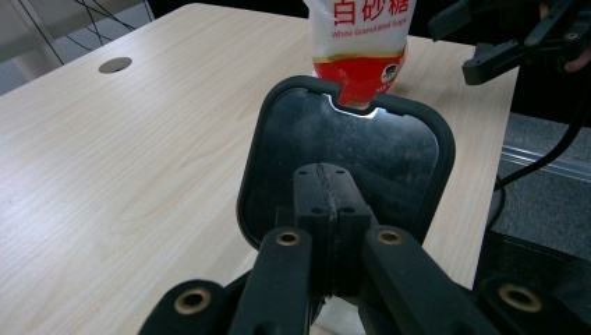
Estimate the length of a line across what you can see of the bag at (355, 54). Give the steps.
Real span ≈ 9.2 cm
Edge pixels: (312, 54), (404, 54)
Span in the image = 404 - 312 = 92 px
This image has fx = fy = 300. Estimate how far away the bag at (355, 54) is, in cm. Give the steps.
Distance from the camera = focal length * real span / span in the image = 300 * 9.2 / 92 = 30.0 cm
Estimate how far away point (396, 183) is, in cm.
10.7
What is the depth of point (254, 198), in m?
0.136
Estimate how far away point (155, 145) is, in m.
0.313
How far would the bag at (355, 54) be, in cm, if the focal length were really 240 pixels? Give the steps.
Distance from the camera = focal length * real span / span in the image = 240 * 9.2 / 92 = 24.0 cm
